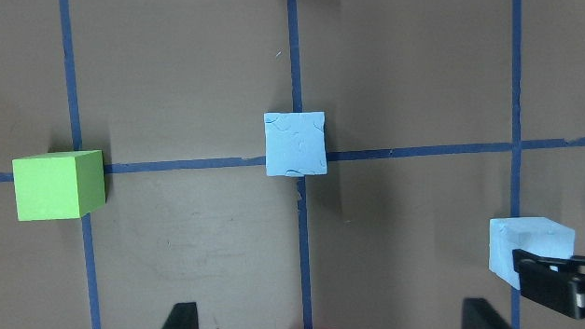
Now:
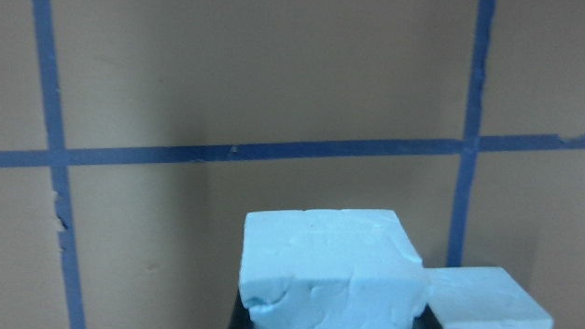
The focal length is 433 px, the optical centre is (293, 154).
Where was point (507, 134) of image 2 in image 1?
[536, 139]
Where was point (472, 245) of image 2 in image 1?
[523, 203]
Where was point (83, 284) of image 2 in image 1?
[307, 232]
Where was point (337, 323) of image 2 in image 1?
moved
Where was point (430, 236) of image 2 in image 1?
[499, 198]
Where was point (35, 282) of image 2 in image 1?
[282, 231]
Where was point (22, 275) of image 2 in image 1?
[275, 227]
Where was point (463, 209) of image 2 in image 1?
[516, 181]
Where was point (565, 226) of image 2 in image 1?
[575, 190]
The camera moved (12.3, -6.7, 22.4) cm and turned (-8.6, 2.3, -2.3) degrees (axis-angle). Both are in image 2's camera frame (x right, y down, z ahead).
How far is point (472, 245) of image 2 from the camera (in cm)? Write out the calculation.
In image 1: (523, 203)
Lens distortion: small
With the camera's turn undone = (523, 203) rotated by (8.6, -2.3, 2.3) degrees = (499, 146)
Disparity in y = 146 − 245 = -99 px
Pixels from centre = 146 − 154 = -8 px
Depth = (focal length × move down − pixels from centre × move ahead) / disparity = (433 × (-6.7) − (-8) × 22.4) / (-99) = (-2901.1 − (-179.2)) / (-99) = -2721.9 / (-99) = 27.5 cm
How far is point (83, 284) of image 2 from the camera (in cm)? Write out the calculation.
In image 1: (307, 232)
Lens distortion: small
With the camera's turn undone = (307, 232) rotated by (8.6, -2.3, 2.3) degrees = (288, 166)
Disparity in x = 288 − 83 = 205 px
Pixels from centre = 288 − 293 = -5 px
Depth = (focal length × move right − pixels from centre × move ahead) / disparity = (433 × 12.3 − (-5) × 22.4) / 205 = (5325.9 − (-112)) / 205 = 5437.9 / 205 = 26.5 cm
